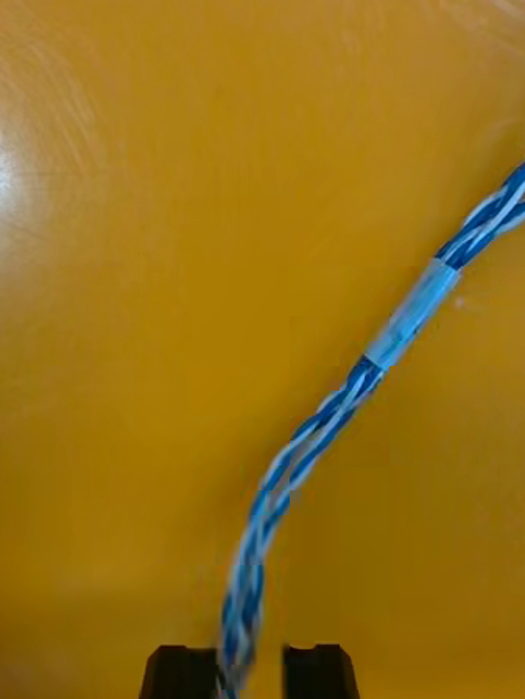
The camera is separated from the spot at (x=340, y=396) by 11.1 centimetres.
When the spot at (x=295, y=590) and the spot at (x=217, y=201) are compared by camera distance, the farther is the spot at (x=295, y=590).
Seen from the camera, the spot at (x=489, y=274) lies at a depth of 10.4 centimetres.
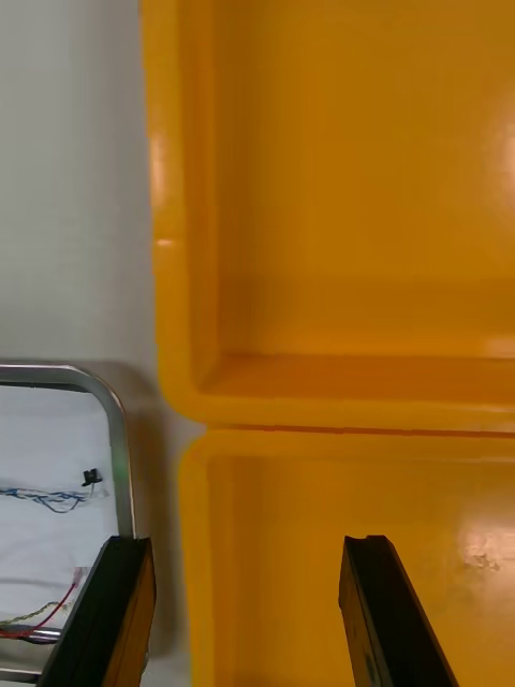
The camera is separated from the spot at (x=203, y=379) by 22.6 centimetres.
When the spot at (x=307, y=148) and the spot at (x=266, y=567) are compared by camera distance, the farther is the spot at (x=266, y=567).
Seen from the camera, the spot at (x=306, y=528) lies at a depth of 29.9 centimetres.
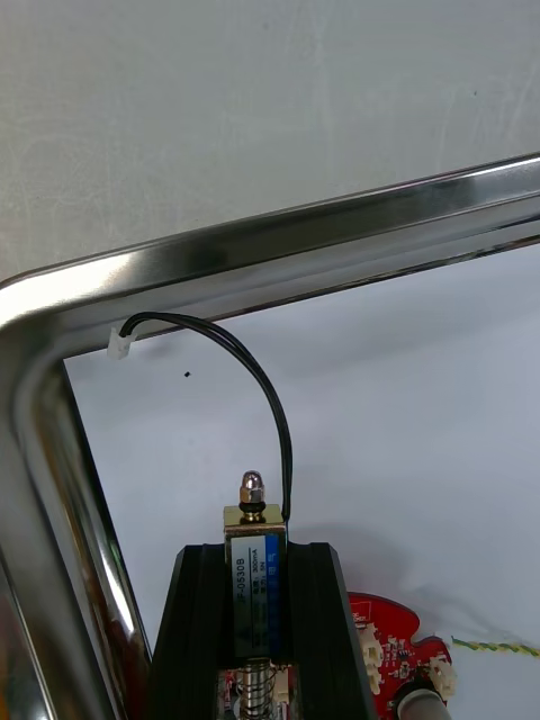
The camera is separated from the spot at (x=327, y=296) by 14.4 centimetres.
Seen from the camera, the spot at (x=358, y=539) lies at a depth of 15.1 centimetres.
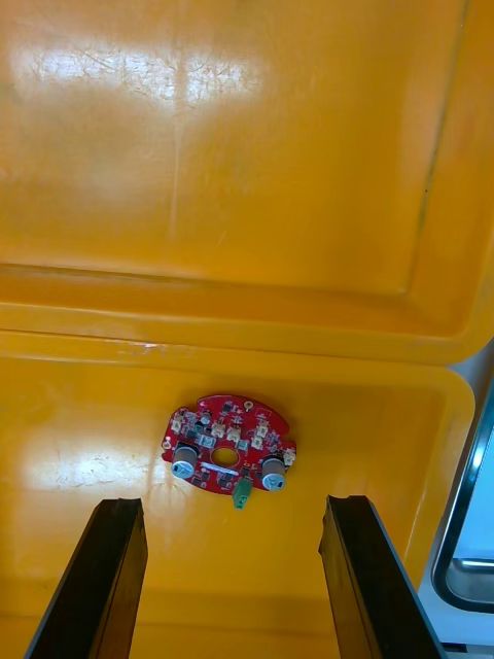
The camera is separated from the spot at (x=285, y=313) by 21.5 centimetres.
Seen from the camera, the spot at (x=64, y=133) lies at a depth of 23.4 centimetres.
